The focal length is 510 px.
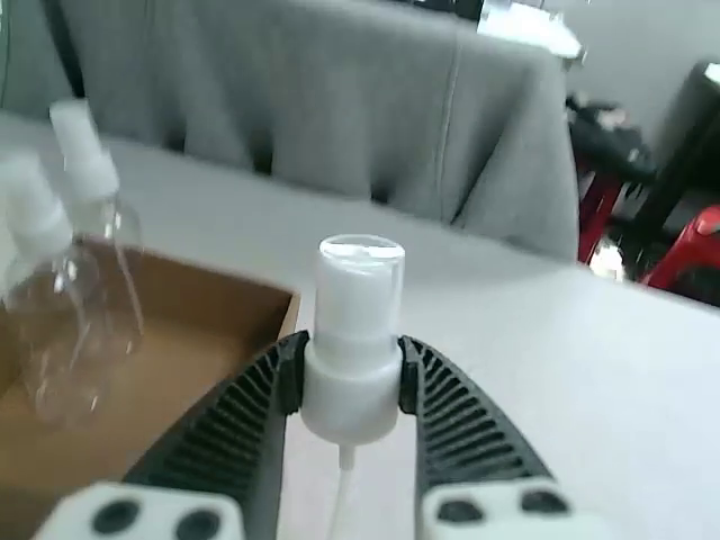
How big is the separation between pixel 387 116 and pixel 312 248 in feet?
0.430

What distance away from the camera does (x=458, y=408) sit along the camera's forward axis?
101mm

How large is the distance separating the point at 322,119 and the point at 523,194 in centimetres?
19.0

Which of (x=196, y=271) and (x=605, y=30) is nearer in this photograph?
(x=196, y=271)

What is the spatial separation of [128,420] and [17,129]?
35.2 cm

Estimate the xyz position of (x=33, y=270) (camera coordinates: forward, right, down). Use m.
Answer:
(0.234, -0.155, 0.000)

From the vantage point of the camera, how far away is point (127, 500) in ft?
0.235

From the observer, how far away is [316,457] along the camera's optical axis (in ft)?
0.992

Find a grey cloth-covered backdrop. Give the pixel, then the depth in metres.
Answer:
(338, 102), 0.431 metres

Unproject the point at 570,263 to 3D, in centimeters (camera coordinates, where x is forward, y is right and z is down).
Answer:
(51.7, 20.4, -0.7)

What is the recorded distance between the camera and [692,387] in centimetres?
43.0

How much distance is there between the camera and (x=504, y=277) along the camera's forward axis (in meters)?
0.488

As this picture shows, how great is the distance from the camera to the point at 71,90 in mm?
490

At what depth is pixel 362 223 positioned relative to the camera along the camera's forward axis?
1.637 ft

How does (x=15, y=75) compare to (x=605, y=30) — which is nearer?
(x=15, y=75)

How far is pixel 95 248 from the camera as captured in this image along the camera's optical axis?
0.265 metres

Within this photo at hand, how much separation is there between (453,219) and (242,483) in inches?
17.33

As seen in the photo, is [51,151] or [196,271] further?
[51,151]
